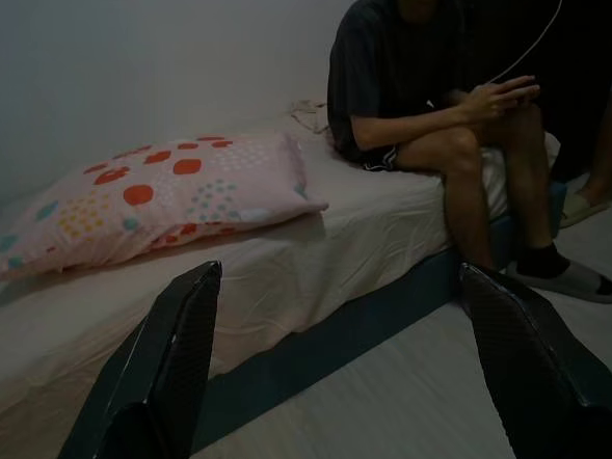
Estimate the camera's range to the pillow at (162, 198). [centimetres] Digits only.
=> 80.4
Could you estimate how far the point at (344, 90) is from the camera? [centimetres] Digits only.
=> 106.2
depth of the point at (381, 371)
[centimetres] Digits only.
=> 102.2
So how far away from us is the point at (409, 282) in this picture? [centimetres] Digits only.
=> 104.3
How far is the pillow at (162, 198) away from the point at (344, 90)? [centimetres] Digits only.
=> 53.7
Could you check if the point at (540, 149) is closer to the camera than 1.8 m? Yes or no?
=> yes
